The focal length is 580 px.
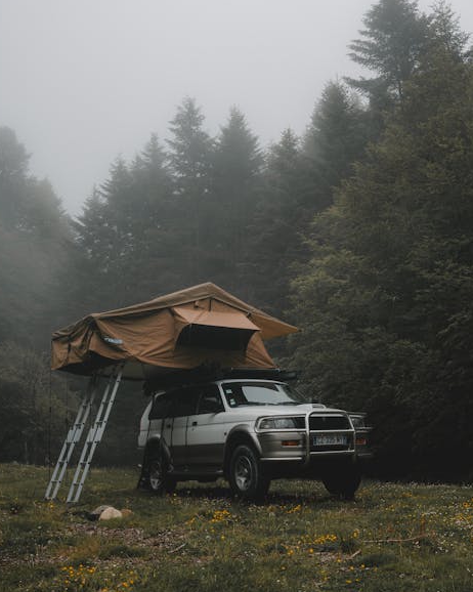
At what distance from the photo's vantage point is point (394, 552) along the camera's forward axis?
584cm

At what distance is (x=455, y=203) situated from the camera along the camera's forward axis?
1680 cm

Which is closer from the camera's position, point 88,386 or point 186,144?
point 88,386

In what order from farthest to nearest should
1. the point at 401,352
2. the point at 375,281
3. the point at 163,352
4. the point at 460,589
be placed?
the point at 375,281 → the point at 401,352 → the point at 163,352 → the point at 460,589

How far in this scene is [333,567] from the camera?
217 inches

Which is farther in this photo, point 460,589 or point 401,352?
point 401,352

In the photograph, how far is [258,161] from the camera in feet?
137

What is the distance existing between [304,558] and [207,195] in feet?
119

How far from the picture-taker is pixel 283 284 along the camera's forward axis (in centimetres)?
3169

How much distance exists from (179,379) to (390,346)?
22.5 ft

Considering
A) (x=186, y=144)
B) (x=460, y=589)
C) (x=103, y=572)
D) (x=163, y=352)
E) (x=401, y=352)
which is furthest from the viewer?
(x=186, y=144)

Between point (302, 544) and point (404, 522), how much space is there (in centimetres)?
180

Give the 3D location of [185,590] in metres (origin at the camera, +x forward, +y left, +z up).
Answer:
(4.86, 0.43, -2.50)

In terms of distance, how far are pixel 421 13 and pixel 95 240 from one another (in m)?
26.2

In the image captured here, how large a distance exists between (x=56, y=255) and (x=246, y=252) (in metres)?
23.2

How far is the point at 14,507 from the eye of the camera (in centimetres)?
959

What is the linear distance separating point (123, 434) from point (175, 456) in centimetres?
2456

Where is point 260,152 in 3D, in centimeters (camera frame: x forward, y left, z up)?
(4245, -182, 1041)

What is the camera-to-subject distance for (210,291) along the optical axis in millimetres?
12293

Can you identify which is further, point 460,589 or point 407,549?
point 407,549

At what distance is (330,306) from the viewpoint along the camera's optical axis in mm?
22064

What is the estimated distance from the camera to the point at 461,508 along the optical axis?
855 cm

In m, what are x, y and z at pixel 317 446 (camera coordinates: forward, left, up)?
(9.55, -1.37, -2.53)
